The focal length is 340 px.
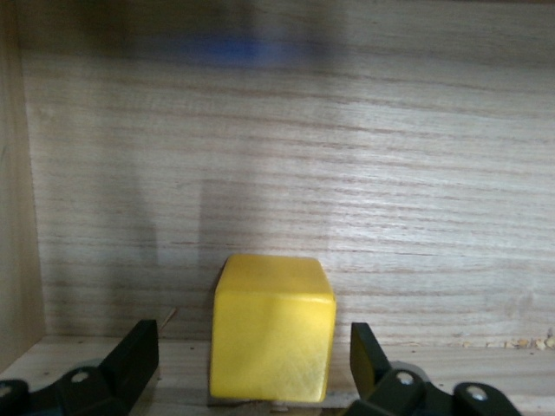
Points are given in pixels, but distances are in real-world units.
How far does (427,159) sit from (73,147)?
182 millimetres

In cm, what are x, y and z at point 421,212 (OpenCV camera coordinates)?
(7.6, 0.2, 18.0)

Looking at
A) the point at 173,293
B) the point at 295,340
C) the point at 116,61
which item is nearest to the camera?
the point at 295,340

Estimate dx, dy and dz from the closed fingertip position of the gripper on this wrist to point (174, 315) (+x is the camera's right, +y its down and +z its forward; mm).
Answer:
(-47, -1, 21)

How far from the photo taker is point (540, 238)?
184mm

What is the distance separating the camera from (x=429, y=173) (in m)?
0.176

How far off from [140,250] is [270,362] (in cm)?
9.1

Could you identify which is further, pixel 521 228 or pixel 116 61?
pixel 521 228

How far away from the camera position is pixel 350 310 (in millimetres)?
188

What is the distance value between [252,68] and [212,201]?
6.9 centimetres

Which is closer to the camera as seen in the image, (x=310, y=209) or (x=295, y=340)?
(x=295, y=340)

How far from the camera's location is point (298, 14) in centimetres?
16.0

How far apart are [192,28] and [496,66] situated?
15.2 cm

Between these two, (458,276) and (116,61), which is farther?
(458,276)

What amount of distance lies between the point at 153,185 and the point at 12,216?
0.217 ft

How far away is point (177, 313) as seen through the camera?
0.185 meters

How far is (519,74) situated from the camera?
0.552 ft

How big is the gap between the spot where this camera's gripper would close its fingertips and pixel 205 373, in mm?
34

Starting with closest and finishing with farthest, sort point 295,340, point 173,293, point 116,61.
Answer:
point 295,340 → point 116,61 → point 173,293

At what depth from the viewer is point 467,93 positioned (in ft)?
0.556

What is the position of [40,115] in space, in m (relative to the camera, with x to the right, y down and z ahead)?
(-0.118, -0.046, 0.164)

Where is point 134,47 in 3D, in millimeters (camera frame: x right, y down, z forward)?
(-70, -78, 160)

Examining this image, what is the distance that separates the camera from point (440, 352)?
0.621ft

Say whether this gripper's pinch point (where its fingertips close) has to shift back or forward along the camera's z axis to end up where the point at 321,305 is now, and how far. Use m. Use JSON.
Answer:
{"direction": "back", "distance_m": 0.029}

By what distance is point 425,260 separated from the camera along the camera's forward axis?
0.184 m

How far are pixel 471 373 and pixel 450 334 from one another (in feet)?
0.075

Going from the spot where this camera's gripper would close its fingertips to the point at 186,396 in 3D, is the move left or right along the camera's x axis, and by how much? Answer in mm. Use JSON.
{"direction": "left", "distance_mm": 31}
